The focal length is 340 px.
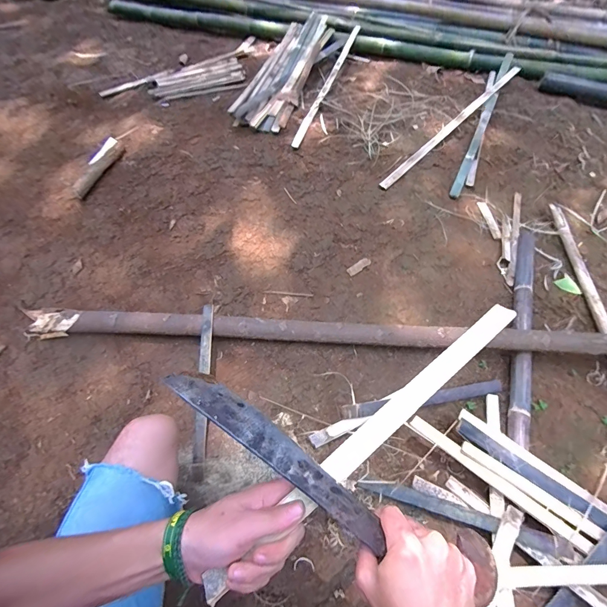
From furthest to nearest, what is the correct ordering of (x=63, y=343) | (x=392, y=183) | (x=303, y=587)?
1. (x=392, y=183)
2. (x=63, y=343)
3. (x=303, y=587)

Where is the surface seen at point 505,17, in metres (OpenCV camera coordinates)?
(1.039, -1.465, 1.730)

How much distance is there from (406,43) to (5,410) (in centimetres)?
223.8

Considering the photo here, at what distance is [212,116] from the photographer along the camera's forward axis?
1469mm

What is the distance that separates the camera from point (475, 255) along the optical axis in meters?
1.09

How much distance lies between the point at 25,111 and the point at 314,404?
6.253 feet

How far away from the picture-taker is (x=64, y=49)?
1.89 m

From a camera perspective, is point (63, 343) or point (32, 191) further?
point (32, 191)

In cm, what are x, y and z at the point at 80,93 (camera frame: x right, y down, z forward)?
(-108.2, -101.9, 163.0)

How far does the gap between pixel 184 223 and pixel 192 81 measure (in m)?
0.89

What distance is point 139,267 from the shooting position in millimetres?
1092

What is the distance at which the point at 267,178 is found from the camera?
1289mm

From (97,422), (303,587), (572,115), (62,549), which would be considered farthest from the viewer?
(572,115)

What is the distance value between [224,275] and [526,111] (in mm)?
1502

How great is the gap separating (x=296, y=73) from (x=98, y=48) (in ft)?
4.23

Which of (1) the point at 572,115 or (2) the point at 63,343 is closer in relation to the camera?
(2) the point at 63,343

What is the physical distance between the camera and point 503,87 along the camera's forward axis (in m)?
1.52

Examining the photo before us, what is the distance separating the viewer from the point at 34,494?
760 mm

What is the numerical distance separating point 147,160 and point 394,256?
3.353ft

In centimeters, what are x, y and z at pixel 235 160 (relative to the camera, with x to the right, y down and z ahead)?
(-26.4, -55.8, 132.1)

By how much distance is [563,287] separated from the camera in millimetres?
1025

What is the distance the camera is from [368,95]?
1538 mm
